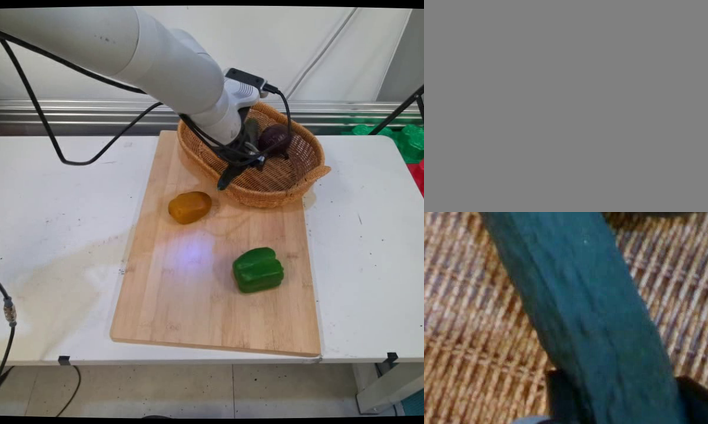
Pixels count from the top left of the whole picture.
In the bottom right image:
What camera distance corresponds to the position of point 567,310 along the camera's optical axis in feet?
0.582

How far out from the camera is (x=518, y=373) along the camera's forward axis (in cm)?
25.3

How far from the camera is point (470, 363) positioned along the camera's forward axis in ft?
0.827

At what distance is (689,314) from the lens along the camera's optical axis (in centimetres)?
26.2

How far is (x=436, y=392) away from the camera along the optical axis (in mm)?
249

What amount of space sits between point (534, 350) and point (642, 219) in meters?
0.071

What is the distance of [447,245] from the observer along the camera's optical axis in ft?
0.874

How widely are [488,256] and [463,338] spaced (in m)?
0.035

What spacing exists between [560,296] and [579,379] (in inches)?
0.91

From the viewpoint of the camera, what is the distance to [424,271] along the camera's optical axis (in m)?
0.263

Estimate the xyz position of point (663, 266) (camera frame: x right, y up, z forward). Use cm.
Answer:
(3.8, 2.1, 26.7)

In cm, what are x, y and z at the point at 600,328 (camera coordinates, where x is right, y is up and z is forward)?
(0.9, -0.3, 17.4)

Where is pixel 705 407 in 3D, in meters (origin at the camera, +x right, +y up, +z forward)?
(0.034, -0.022, 0.166)

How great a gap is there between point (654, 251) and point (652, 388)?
108 mm

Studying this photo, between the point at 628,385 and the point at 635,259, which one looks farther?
the point at 635,259

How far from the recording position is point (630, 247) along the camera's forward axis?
26.8cm

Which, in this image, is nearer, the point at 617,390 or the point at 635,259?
the point at 617,390

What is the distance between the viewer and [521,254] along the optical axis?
0.189m

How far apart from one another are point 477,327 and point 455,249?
0.035 metres

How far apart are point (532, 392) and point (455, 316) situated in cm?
4.3
